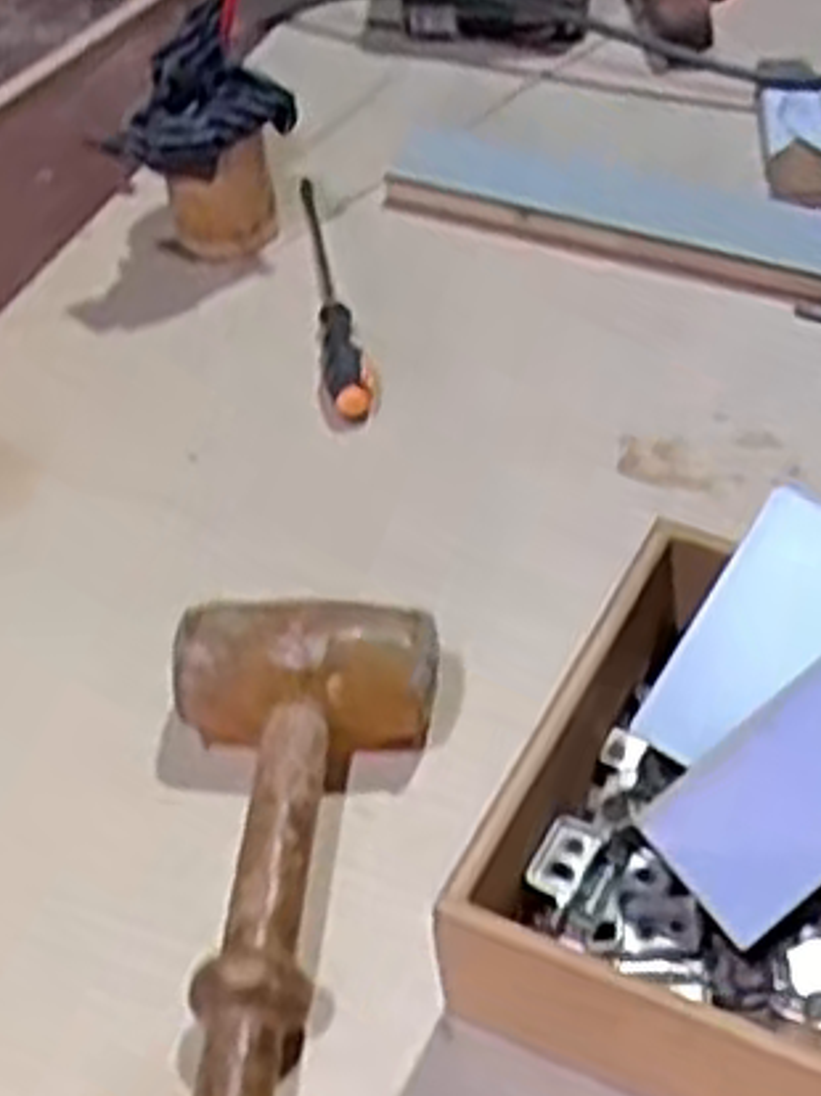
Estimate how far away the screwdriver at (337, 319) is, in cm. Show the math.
Edges: (312, 183), (338, 425)
Physical span across the view ≈ 14.2 cm
Span in the image = √((338 - 312)² + (425 - 183)²) = 243 px
Focal length ≈ 1470 px
Depth = focal length × physical span / span in the image = 1470 × 14.2 / 243 = 85.9 cm
